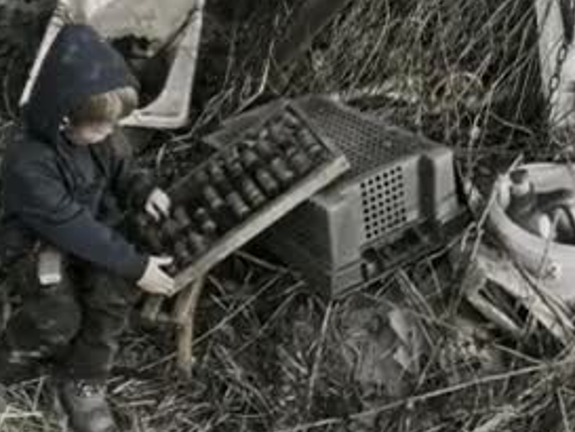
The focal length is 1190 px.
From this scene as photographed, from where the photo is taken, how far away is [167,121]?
371 cm

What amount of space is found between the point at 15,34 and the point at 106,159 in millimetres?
1455

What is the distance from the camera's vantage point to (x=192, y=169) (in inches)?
131

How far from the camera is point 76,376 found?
3195 mm

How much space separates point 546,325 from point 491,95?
0.82 metres

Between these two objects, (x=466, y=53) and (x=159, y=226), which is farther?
(x=466, y=53)

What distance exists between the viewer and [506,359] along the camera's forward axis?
3364 mm

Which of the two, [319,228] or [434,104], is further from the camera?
[434,104]

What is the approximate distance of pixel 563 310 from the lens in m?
3.32

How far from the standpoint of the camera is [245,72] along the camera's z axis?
12.6 ft

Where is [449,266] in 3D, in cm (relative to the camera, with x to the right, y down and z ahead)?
(45, 14, 339)

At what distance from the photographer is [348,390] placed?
3285 millimetres

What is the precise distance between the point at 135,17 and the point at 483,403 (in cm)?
183

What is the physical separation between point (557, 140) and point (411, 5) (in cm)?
61

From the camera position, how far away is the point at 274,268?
3429mm

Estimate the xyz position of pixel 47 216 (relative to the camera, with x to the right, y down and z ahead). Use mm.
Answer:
(-568, -1, 2789)

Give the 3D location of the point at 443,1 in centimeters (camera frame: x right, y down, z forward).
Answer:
(48, -66, 374)

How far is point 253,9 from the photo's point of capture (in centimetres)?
414

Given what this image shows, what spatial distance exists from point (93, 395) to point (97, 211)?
530mm

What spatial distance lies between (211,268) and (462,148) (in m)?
0.90
